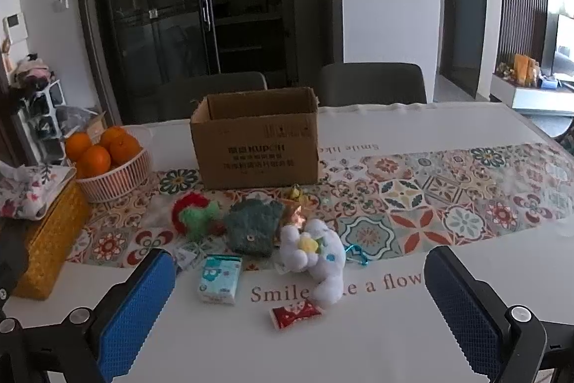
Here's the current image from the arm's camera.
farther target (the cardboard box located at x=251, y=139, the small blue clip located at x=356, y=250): cardboard box
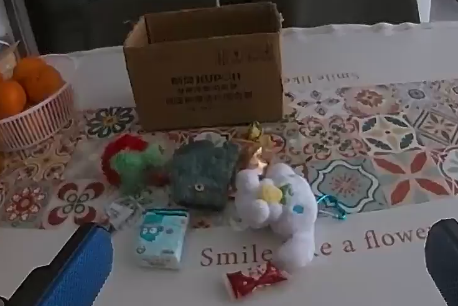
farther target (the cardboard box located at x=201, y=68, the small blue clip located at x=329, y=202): cardboard box
